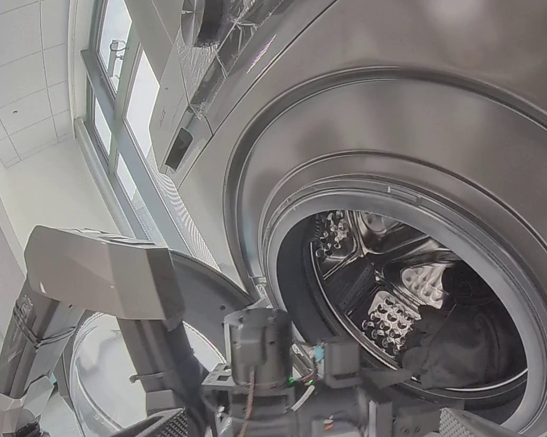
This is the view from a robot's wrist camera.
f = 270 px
Query: please estimate depth for the surface at (x=371, y=295)
Use centimeters. A rough figure will do. Leave out the unit.
Result: 56
Query: Need depth of the surface at (x=527, y=233) from the camera. Use centimeters. A rough figure will do. Leave out the unit.
Result: 10
Query: What's the depth to the surface at (x=516, y=62)? Use centimeters. A rough figure will do. Leave out the unit.
Result: 8
